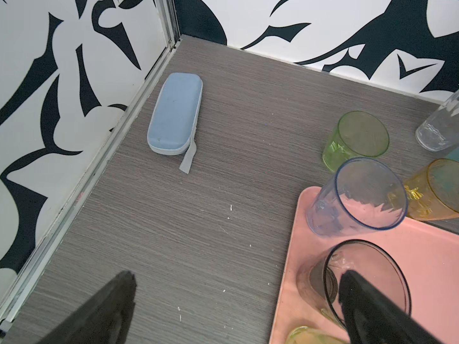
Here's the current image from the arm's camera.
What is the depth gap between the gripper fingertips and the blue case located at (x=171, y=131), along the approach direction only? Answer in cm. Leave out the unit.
31.5
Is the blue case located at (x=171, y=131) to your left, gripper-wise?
yep
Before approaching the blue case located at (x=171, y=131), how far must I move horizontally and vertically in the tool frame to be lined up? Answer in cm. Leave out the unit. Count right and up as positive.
(-11.3, -4.1)
